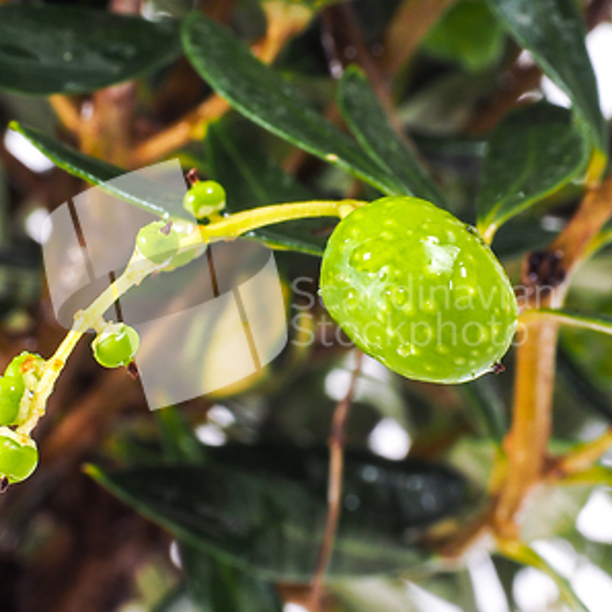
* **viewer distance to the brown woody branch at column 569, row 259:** 4.6 in
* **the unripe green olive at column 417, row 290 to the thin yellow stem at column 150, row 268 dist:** 0.8 in
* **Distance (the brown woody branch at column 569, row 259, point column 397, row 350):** 1.7 in
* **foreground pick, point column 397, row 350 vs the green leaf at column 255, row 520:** Point column 397, row 350
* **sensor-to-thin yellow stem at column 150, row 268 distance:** 3.3 in
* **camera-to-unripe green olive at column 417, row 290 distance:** 3.1 in
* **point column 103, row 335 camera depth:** 3.2 in
